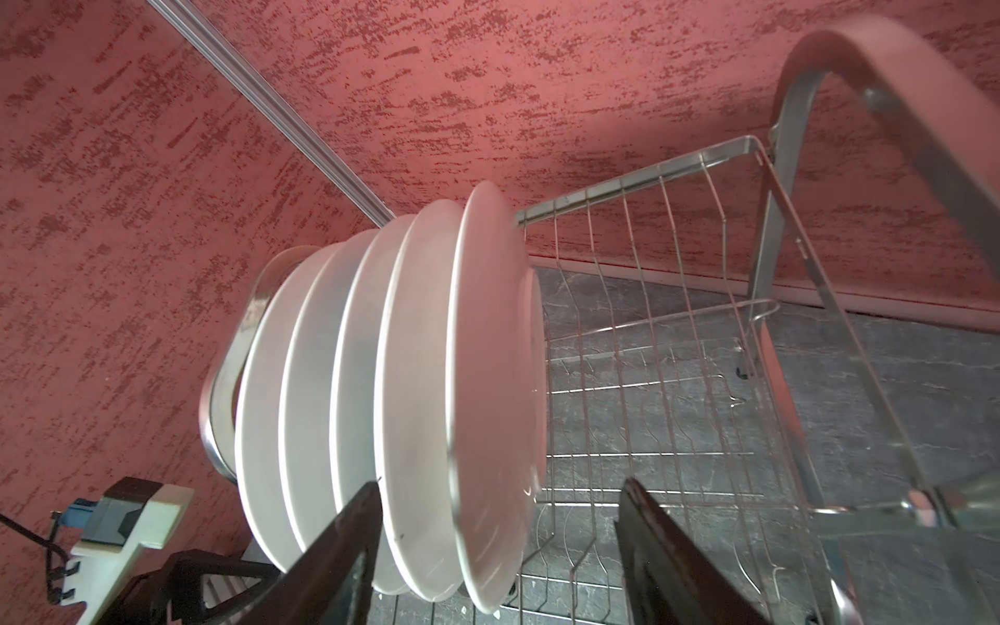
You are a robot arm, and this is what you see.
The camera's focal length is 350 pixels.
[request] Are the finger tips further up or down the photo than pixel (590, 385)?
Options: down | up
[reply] down
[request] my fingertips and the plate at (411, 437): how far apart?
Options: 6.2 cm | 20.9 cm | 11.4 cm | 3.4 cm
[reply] 3.4 cm
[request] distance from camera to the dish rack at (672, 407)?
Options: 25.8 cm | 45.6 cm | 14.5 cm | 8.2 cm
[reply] 45.6 cm
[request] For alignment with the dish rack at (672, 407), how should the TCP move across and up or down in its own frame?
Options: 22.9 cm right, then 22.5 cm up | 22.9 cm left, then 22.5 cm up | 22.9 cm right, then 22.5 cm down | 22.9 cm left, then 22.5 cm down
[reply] 22.9 cm right, then 22.5 cm down
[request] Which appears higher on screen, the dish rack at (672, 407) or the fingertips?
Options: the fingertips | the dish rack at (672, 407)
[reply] the dish rack at (672, 407)
